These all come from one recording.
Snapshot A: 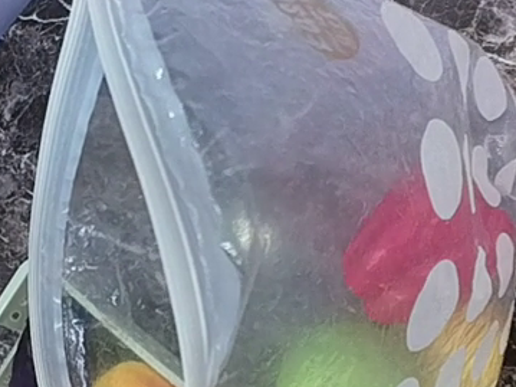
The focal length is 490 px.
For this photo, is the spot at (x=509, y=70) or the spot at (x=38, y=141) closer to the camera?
the spot at (x=509, y=70)
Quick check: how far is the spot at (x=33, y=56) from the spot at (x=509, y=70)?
53.7 cm
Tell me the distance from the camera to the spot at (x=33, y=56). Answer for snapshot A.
56.5 cm
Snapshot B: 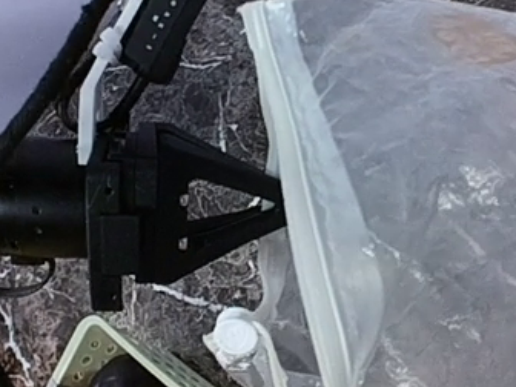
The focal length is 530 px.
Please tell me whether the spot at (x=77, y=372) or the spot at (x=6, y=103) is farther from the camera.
the spot at (x=6, y=103)
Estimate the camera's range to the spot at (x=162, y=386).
34.6 cm
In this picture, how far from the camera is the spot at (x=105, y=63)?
20.5 cm
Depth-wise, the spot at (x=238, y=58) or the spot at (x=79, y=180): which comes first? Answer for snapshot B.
the spot at (x=79, y=180)
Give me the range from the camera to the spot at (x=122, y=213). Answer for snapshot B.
20.0 cm
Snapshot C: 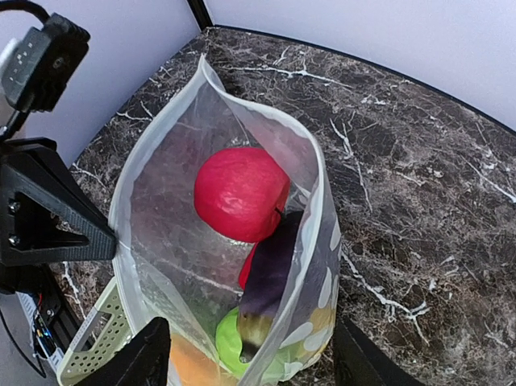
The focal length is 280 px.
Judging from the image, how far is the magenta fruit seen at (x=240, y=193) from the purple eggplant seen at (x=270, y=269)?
5.9 cm
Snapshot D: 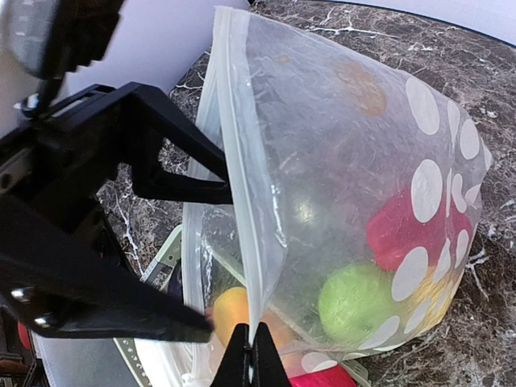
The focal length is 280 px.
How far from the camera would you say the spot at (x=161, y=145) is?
14.7 cm
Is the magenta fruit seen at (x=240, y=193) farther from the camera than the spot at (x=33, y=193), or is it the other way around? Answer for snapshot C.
the magenta fruit seen at (x=240, y=193)
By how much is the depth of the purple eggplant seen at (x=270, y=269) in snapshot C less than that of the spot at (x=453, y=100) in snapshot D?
11.0 cm
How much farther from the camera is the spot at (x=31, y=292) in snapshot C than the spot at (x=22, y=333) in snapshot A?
5.3 cm
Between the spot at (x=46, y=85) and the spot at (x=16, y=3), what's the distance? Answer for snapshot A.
24.0 cm
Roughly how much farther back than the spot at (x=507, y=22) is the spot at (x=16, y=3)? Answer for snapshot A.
28.4 cm
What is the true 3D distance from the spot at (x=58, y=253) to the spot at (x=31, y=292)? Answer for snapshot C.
44.9 cm
